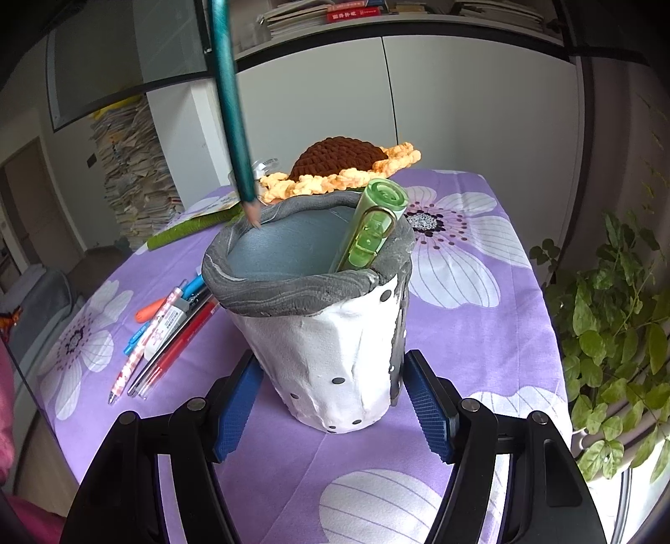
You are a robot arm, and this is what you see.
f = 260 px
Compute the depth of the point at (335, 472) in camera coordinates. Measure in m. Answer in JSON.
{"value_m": 0.105}

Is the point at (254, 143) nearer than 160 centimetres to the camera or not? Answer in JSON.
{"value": true}

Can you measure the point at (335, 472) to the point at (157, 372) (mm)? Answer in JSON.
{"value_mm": 154}

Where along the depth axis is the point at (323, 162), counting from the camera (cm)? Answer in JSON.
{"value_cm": 27.1}

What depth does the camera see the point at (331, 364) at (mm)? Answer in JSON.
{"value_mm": 76}

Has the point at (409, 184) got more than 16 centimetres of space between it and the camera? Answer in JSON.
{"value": true}

